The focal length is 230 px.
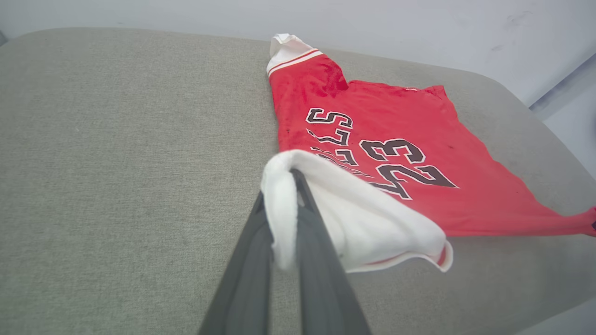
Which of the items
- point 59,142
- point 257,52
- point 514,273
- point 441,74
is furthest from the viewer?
point 441,74

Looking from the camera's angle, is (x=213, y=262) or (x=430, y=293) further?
(x=430, y=293)

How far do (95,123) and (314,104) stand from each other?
265 millimetres

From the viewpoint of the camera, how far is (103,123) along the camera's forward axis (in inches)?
9.81

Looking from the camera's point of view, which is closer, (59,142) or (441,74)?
(59,142)

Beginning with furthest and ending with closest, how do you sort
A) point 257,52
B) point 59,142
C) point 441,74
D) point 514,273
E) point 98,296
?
point 441,74 > point 257,52 > point 514,273 > point 59,142 > point 98,296

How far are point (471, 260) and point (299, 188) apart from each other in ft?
0.964

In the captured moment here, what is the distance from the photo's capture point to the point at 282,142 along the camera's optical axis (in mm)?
264

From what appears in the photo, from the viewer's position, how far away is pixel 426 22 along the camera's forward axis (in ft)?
2.046

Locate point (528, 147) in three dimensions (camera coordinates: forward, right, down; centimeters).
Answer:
(40.9, 43.7, -2.4)

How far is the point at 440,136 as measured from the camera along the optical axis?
13.81 inches

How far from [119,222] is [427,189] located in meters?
0.324

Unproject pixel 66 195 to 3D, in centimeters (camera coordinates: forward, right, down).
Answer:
(20.0, -21.2, 3.2)

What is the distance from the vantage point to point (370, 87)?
379 millimetres

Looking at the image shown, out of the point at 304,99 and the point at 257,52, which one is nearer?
the point at 304,99

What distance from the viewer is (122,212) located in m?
0.202

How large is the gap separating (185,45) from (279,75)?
0.613ft

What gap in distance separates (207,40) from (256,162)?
0.942 ft

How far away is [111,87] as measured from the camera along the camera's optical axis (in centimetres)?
28.3

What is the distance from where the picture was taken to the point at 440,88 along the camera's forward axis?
1.369ft

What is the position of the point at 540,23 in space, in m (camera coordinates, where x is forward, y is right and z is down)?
(0.667, 0.775, -0.439)

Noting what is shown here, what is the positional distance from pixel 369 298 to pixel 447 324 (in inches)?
4.03

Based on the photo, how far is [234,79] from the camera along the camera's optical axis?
1.102 feet
